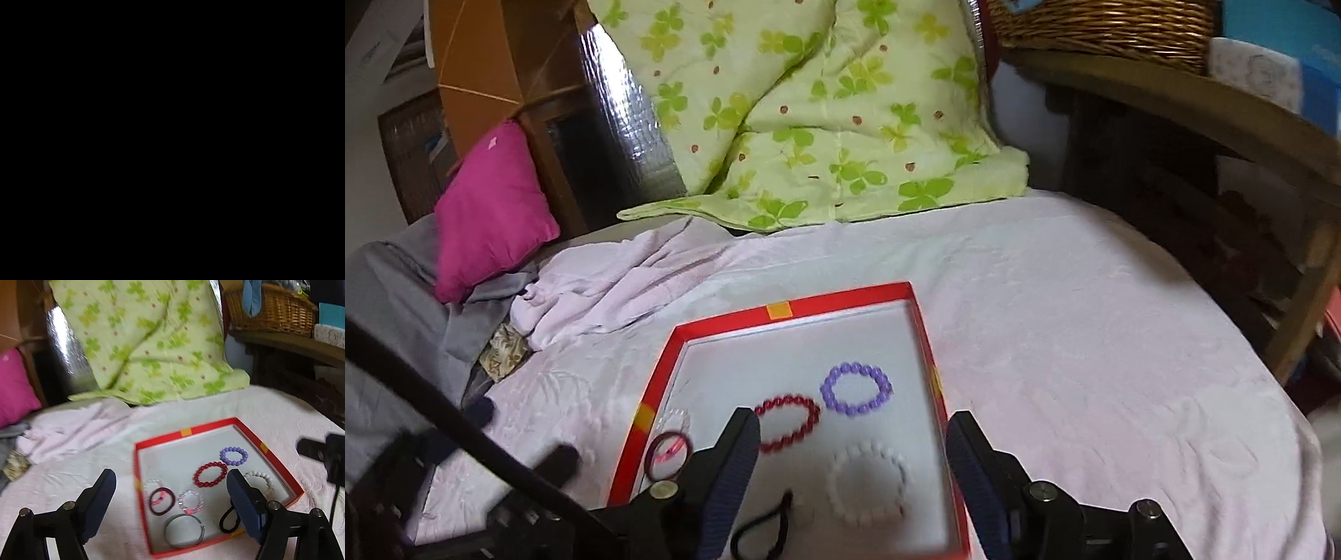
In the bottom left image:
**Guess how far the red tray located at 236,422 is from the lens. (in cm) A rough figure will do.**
42 cm

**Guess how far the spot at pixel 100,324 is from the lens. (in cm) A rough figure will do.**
72 cm

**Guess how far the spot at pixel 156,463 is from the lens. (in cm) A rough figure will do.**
36 cm

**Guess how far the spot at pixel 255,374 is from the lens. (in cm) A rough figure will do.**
105 cm

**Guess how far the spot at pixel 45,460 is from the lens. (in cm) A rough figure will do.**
44 cm

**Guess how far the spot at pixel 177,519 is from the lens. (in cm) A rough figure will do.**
24 cm

